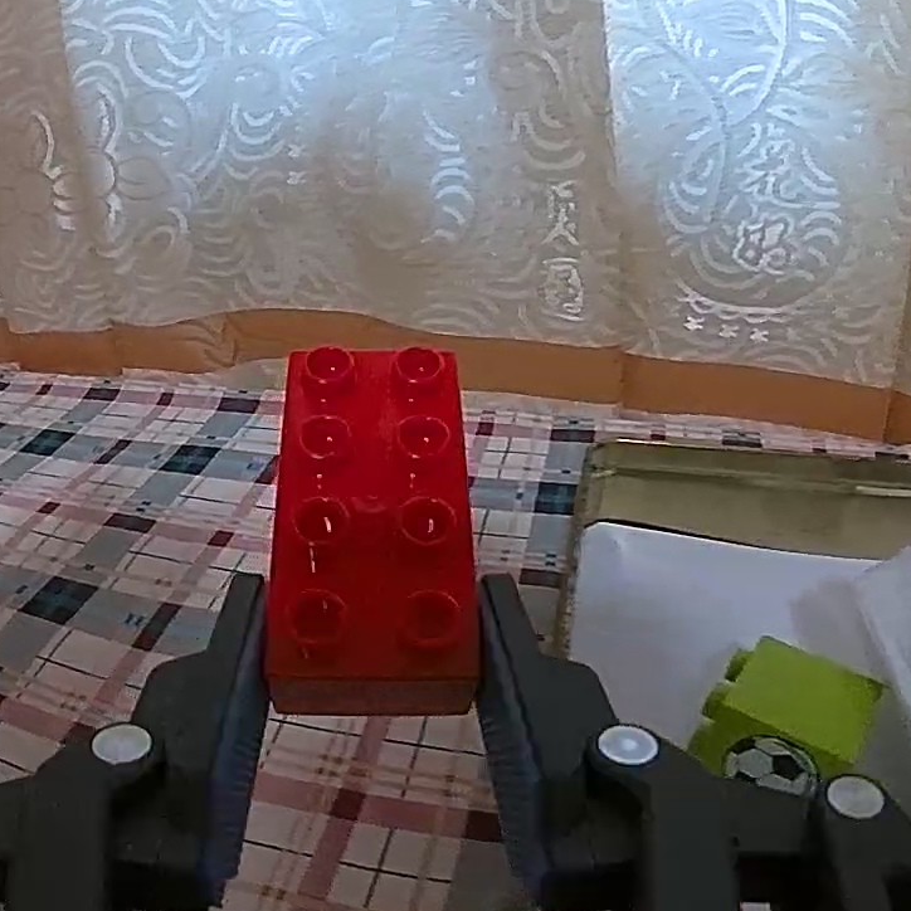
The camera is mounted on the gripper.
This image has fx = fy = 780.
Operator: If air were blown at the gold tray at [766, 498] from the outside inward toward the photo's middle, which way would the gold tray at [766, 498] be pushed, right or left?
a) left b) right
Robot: a
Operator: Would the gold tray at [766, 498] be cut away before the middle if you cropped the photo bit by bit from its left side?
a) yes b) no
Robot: b
